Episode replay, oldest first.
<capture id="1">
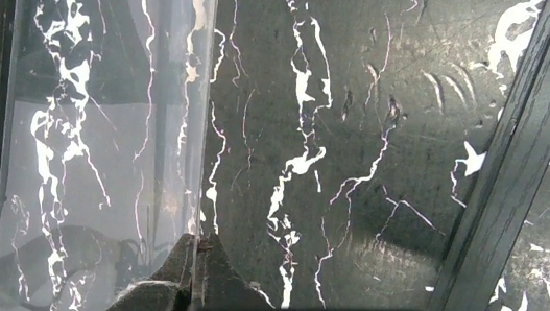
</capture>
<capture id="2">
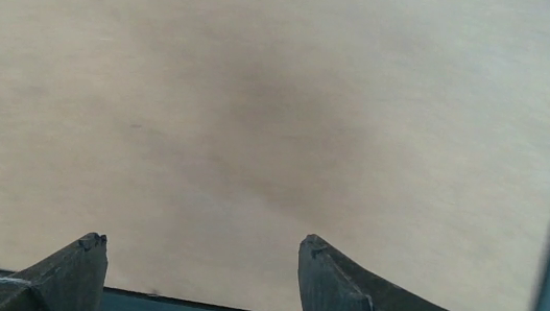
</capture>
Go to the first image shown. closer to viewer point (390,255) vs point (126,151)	point (390,255)
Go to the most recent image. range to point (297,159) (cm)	23.0
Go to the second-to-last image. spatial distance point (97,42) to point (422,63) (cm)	19.4
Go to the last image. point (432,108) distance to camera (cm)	21.9
